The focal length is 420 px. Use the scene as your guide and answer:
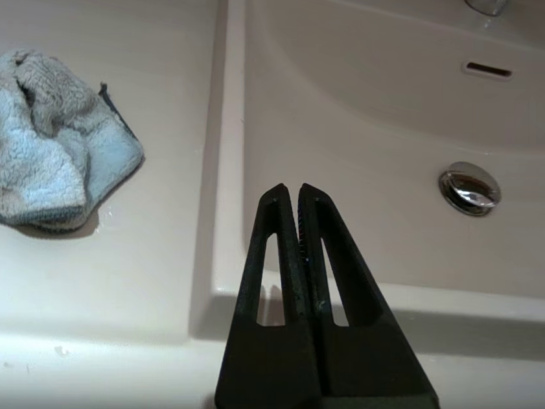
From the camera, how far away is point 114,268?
10.18 inches

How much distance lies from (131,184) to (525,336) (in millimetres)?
276

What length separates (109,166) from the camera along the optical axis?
28.3cm

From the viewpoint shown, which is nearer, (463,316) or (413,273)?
(463,316)

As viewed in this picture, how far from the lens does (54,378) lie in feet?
0.708

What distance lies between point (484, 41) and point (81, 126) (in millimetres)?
426

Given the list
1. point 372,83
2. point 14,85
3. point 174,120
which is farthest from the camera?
point 372,83

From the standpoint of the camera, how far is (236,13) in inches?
13.52

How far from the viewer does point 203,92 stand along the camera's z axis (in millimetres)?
370

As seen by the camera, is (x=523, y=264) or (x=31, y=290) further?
(x=523, y=264)

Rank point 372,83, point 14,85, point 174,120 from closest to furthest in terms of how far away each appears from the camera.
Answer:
point 14,85 < point 174,120 < point 372,83

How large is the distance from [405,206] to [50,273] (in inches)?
12.92

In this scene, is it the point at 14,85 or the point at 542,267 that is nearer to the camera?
the point at 14,85

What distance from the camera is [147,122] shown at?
33.4 cm

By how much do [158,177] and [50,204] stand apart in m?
0.086

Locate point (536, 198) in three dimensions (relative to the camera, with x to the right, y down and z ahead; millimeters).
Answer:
(306, -6, 499)

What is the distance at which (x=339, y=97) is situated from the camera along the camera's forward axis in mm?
481

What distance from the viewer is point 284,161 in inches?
14.94

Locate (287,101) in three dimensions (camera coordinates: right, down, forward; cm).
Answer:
(1.5, -10.5, 43.5)

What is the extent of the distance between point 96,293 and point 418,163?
0.372 m

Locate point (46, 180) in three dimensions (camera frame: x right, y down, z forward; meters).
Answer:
(-0.128, -0.014, 0.234)

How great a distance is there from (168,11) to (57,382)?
359 millimetres

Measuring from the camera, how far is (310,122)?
44.6cm
